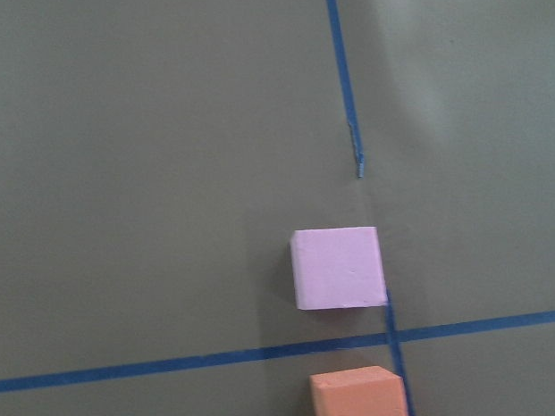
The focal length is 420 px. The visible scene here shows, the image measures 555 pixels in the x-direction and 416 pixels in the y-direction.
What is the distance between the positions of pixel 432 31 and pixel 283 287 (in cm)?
30.8

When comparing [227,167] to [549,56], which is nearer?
[227,167]

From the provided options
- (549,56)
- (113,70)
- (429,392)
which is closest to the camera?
(429,392)

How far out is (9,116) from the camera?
1.289ft

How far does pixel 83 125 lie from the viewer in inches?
15.54

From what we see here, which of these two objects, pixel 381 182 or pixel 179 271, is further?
pixel 381 182

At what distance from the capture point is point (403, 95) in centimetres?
41.9

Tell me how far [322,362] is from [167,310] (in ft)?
0.463

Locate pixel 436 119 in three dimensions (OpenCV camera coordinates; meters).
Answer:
(0.159, -0.089, 0.415)

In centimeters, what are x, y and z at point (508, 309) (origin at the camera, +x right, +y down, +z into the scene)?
(20.9, 9.2, 37.5)

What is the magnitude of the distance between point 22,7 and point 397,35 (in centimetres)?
38.3

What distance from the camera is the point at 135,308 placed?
0.360 meters

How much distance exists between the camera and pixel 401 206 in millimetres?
393

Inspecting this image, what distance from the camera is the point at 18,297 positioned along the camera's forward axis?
0.357m

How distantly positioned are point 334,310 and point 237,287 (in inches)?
3.49

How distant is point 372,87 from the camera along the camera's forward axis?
41.9 centimetres

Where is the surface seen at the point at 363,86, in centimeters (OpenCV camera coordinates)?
(8.6, -12.3, 41.9)

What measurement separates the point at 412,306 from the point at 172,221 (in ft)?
0.754

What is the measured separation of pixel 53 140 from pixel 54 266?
11.8 centimetres

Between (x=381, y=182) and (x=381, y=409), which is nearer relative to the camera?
(x=381, y=409)

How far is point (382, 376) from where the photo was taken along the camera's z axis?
0.317 m

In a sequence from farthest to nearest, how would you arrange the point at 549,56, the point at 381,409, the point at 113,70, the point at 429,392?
the point at 549,56 → the point at 113,70 → the point at 429,392 → the point at 381,409

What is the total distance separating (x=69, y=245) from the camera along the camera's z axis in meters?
0.369
